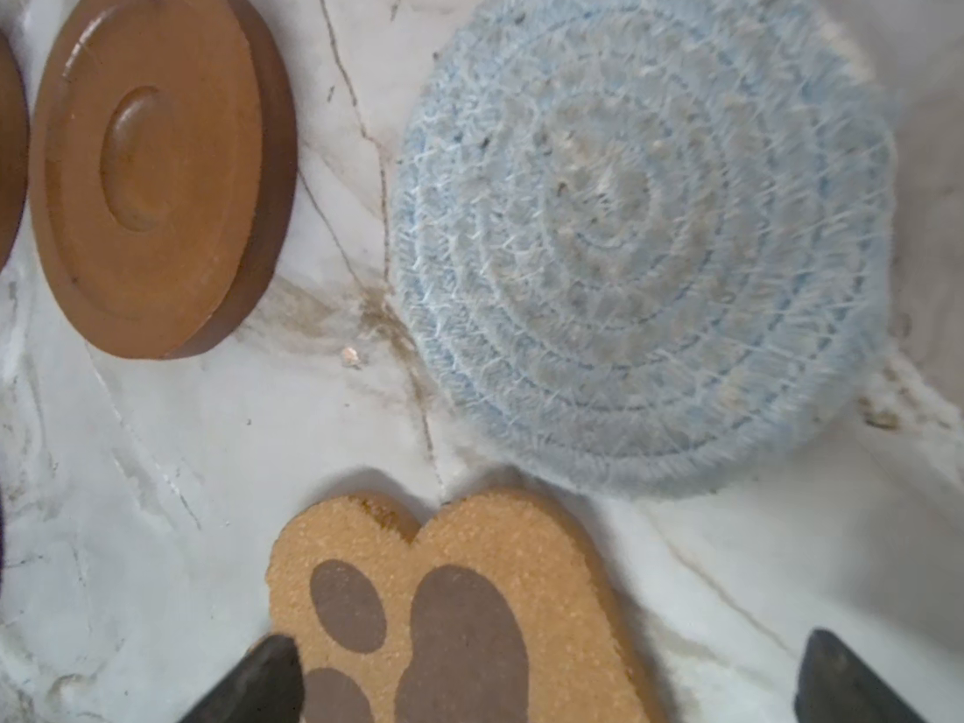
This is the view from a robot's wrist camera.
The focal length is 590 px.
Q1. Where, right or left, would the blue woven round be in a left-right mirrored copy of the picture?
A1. left

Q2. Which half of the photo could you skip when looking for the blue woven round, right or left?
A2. left

